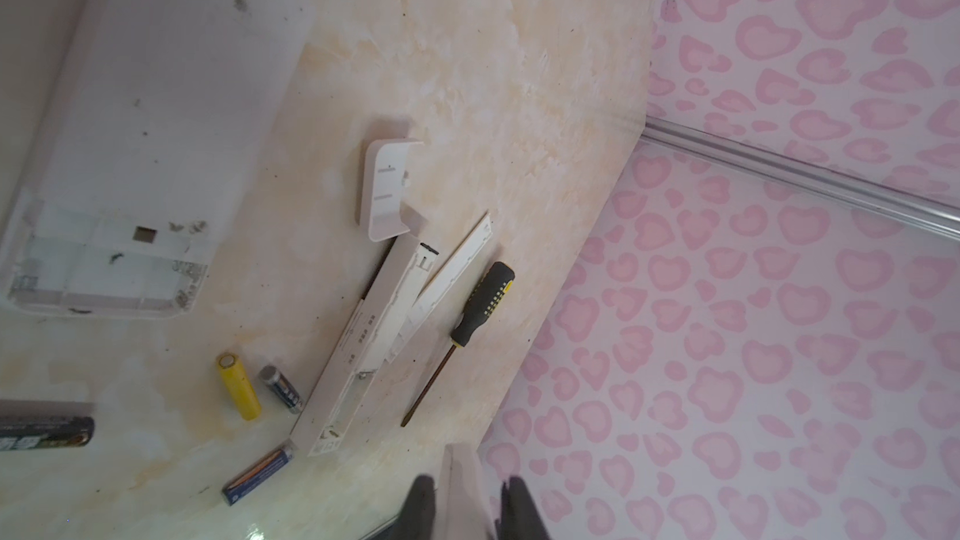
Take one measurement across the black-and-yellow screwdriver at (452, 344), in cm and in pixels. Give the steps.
True size ≈ 19.0 cm
Edges: (400, 424), (506, 265)
Size in pixels = √((506 - 400)² + (424 - 265)²) = 191 px
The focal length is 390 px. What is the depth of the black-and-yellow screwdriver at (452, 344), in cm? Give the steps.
Distance from the camera = focal length · true size / size in pixels = 390 · 19.0 / 191 = 38.8 cm
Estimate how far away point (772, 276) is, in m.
0.677
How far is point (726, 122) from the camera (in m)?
0.671
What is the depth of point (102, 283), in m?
0.133
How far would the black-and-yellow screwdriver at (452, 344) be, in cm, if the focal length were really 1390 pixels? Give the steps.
Distance from the camera = focal length · true size / size in pixels = 1390 · 19.0 / 191 = 138.3 cm
